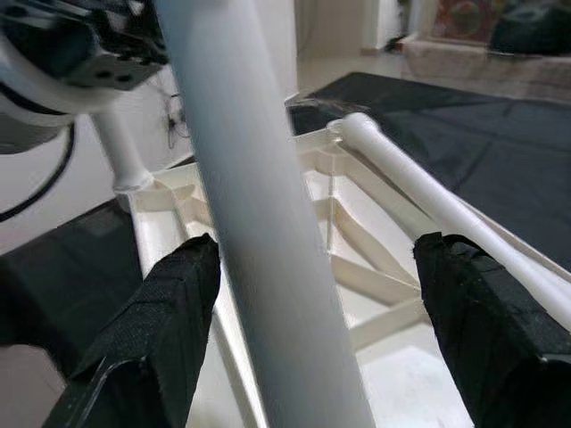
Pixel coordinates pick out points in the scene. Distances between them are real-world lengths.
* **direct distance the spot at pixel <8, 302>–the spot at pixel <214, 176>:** 42.2 centimetres
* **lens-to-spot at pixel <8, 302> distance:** 39.2 centimetres
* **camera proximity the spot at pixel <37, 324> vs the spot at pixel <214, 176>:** The spot at pixel <214, 176>
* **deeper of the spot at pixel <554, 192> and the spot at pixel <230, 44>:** The spot at pixel <554, 192>
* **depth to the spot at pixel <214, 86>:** 9.7 centimetres
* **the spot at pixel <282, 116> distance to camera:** 10.4 centimetres
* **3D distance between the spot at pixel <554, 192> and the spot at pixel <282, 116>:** 58.6 centimetres
